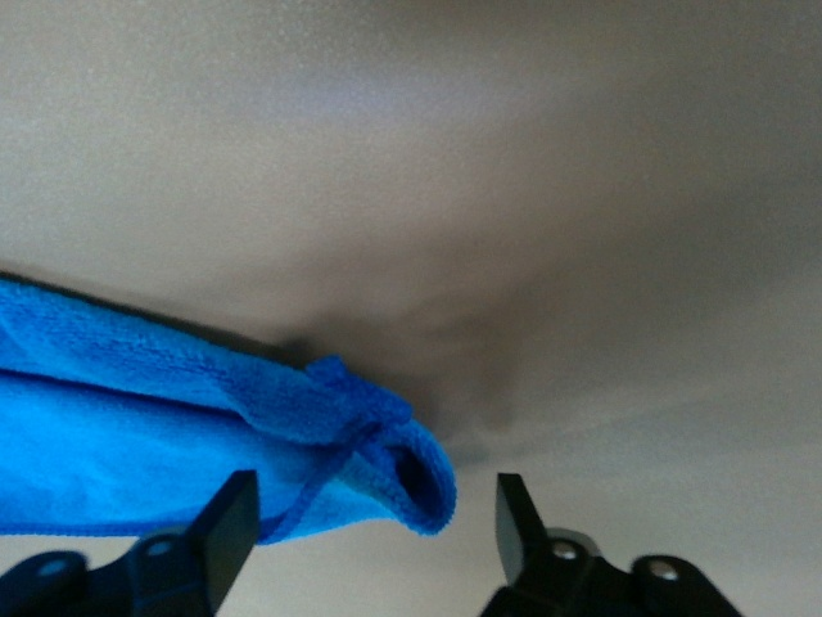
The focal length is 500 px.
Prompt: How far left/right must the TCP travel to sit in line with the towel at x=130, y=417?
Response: I need to move sideways to line up with the towel at x=130, y=417, and the move is 0.083 meters to the left.

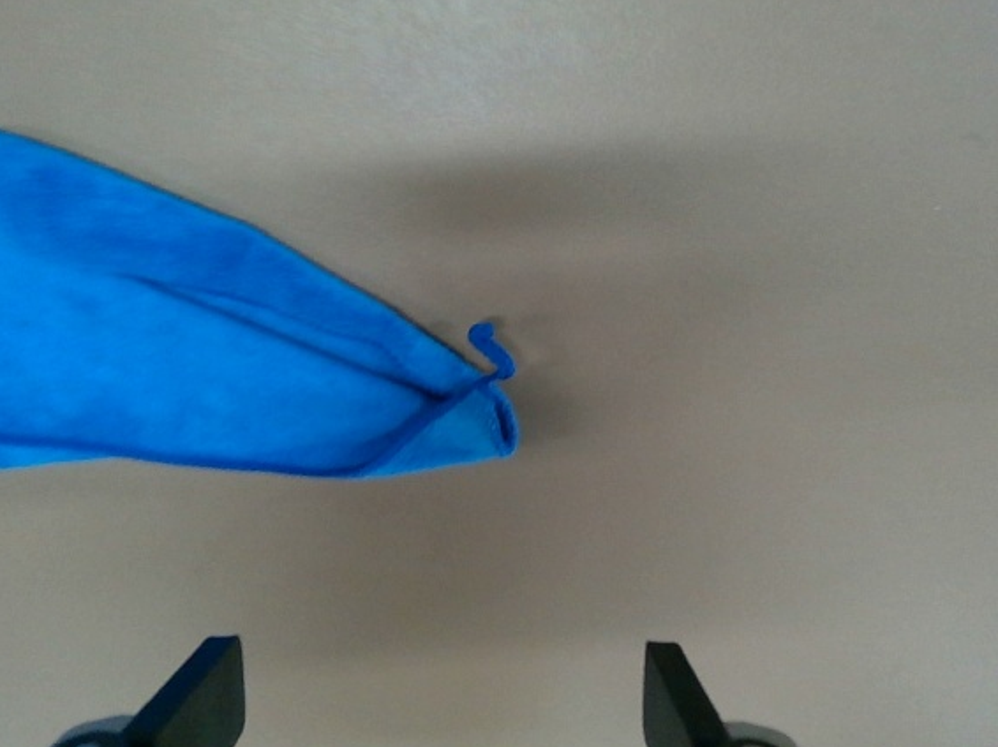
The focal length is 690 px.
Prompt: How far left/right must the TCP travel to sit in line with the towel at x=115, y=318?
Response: I need to move sideways to line up with the towel at x=115, y=318, and the move is 0.157 meters to the left.

